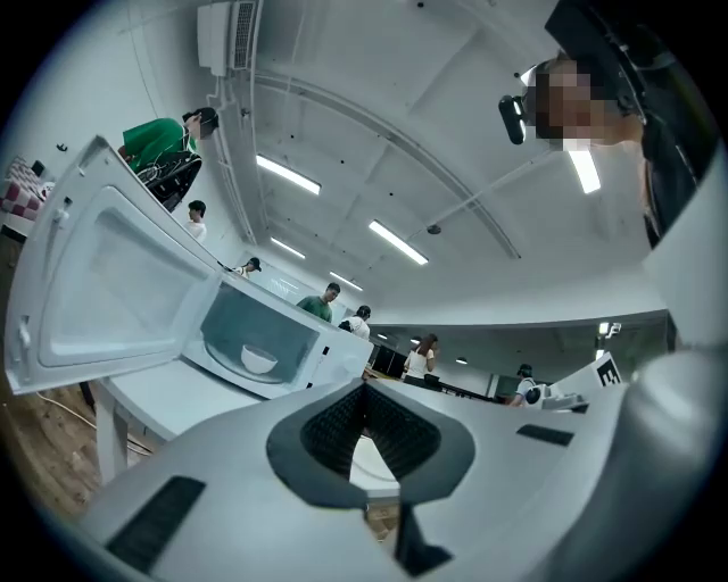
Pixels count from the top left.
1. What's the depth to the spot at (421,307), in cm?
approximately 408.1cm
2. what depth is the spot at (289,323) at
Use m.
approximately 0.409m
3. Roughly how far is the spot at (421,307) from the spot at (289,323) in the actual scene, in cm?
approximately 403.8cm
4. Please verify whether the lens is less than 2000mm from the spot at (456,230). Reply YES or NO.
NO
